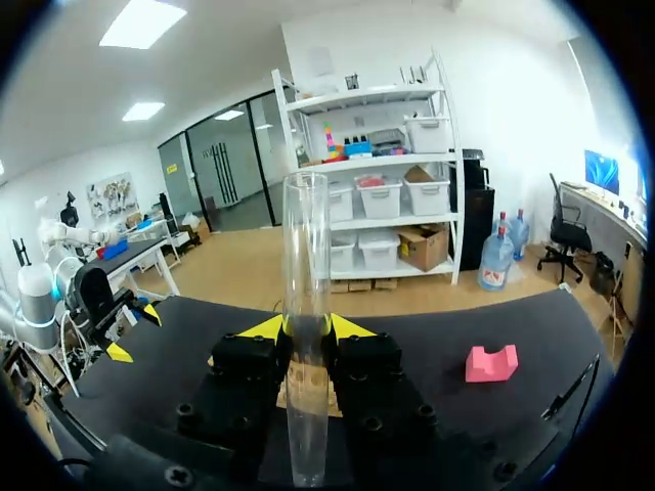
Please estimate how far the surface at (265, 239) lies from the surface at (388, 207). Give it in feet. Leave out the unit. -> 7.2
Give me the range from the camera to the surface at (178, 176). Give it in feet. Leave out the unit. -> 12.6
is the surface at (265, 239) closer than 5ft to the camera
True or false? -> False
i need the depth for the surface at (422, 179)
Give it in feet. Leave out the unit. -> 4.6
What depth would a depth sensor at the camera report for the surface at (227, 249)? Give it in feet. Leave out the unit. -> 10.2
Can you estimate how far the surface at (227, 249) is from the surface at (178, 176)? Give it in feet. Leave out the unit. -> 7.5
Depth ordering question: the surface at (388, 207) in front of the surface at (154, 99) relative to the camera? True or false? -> True
